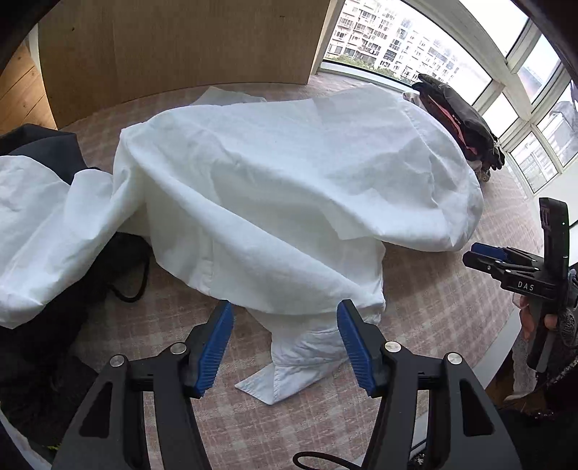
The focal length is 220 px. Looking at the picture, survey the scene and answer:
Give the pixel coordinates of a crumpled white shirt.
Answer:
[289,174]

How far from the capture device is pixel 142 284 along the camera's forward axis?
0.537ft

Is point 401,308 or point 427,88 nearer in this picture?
point 401,308

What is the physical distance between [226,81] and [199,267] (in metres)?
0.360

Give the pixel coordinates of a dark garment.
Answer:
[47,152]

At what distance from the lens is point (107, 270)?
141mm

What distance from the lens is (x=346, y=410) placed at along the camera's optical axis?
0.158m

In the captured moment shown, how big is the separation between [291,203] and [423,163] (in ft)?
0.507

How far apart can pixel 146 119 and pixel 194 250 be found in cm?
26.0

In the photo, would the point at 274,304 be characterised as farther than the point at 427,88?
No

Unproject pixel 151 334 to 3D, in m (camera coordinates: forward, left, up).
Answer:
(0.151, 0.113, -0.075)

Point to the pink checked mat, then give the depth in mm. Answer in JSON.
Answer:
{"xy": [426, 311], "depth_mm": 218}

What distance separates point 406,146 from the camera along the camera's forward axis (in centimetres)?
18.7

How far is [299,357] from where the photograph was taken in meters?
0.154

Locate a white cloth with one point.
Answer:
(43, 224)

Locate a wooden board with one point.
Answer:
(181, 43)

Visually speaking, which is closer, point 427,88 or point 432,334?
point 432,334

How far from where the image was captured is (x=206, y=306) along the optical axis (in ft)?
0.566

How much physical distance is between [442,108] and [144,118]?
58.3 cm

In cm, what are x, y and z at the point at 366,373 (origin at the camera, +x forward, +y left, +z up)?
(6.4, -2.8, -4.4)

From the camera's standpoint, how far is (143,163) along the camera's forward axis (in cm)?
12.6

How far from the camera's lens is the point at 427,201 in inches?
7.52
